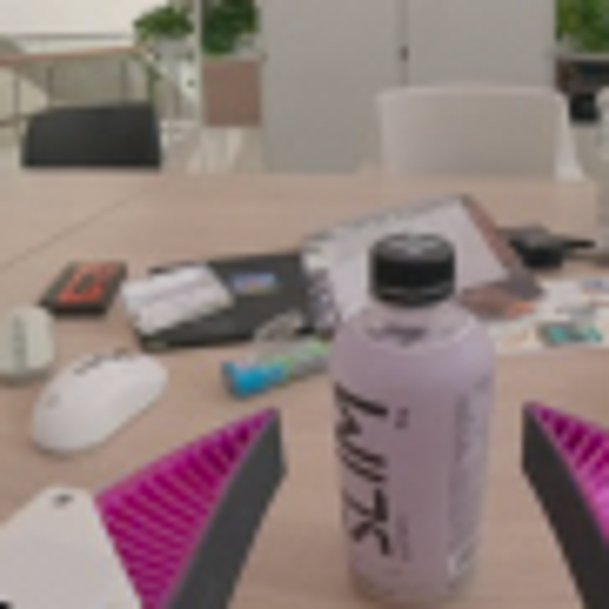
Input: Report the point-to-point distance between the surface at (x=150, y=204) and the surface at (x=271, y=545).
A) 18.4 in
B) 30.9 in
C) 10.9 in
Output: B
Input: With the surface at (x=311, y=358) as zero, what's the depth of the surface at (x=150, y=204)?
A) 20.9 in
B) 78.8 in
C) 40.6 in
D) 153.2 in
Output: A
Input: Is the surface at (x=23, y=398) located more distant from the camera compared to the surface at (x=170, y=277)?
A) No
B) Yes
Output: A
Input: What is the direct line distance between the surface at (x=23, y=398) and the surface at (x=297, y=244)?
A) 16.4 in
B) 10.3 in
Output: A
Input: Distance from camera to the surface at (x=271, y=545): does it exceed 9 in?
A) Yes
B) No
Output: A
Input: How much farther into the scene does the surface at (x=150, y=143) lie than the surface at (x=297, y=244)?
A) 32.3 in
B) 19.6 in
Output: A
